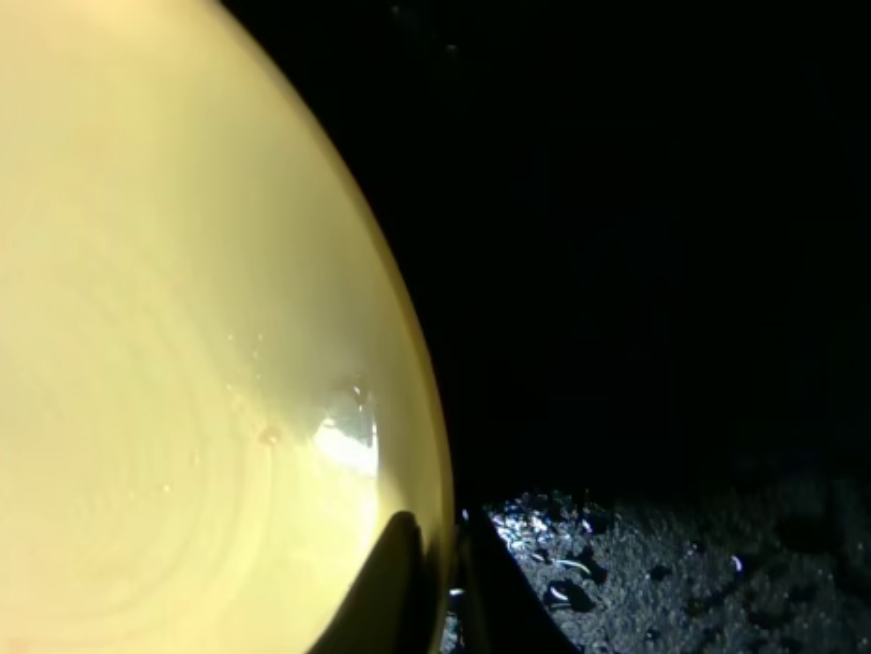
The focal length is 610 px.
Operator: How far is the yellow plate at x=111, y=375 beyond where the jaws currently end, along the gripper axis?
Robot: 2.9 cm
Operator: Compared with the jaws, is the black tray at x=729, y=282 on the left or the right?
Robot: right
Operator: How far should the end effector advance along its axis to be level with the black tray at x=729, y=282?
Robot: 1.3 cm
